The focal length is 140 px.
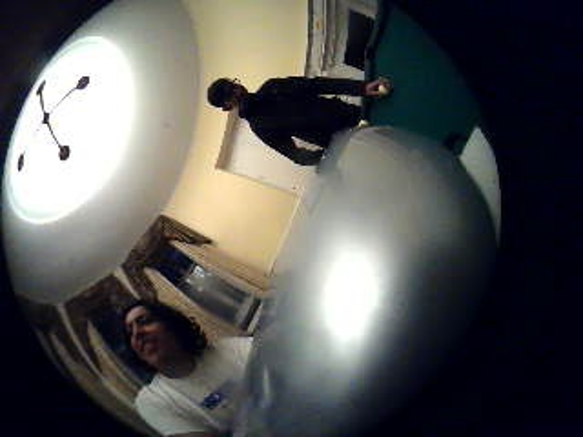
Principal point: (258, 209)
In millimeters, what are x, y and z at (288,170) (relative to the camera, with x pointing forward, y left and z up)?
(2602, -573, 737)

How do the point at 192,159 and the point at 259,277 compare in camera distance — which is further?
the point at 192,159

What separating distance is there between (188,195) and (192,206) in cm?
28.7

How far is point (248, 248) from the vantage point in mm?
2460

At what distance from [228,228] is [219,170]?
125.1 centimetres

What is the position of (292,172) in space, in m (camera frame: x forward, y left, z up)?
(2.581, -0.638, 0.698)

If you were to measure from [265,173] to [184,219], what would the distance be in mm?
1936

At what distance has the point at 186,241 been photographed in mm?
2454

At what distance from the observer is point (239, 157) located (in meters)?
2.842

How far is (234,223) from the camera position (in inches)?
102.35

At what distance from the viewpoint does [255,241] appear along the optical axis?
2465mm

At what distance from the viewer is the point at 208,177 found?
9.487 feet

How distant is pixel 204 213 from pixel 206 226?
26.5 cm

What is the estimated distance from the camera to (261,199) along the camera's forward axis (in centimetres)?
259.9

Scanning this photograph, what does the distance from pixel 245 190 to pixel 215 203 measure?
64.1cm

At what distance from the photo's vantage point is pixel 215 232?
2.624 meters

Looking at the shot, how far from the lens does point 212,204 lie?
275.4 centimetres

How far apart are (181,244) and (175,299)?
3.318 feet

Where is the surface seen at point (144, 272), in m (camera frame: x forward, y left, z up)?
(2.100, 2.207, -1.235)
